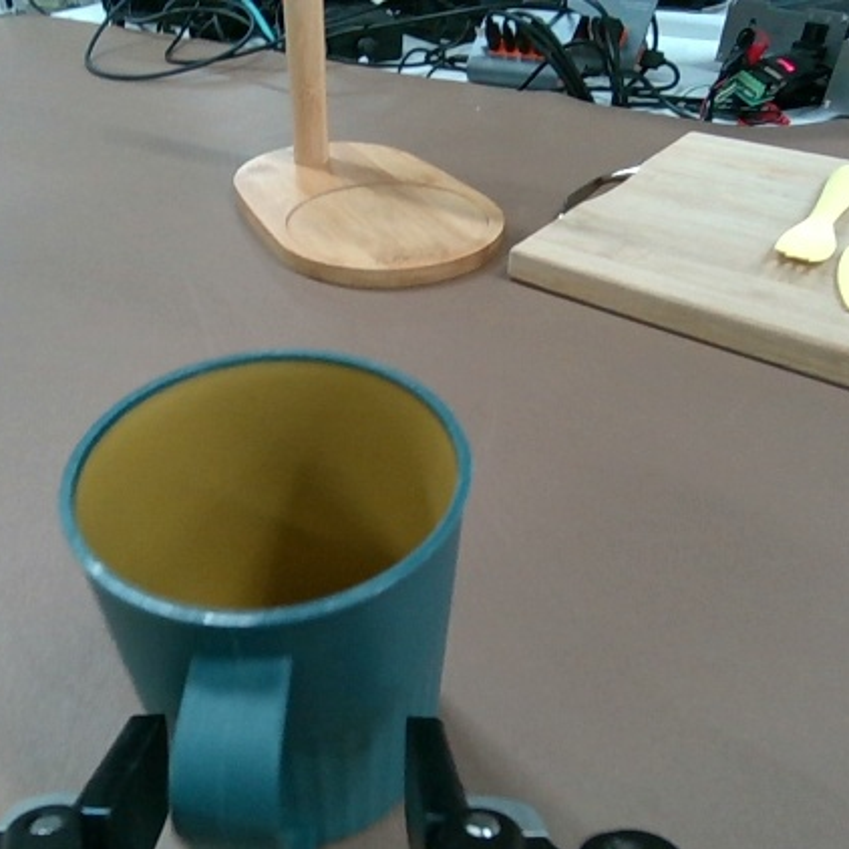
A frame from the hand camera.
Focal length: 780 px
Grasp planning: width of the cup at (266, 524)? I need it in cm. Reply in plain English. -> Best guess: 6.6 cm.
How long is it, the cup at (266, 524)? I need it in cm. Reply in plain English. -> Somewhere around 11.9 cm.
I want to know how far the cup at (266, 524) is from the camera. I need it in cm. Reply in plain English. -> The camera is 21.5 cm from the cup at (266, 524).
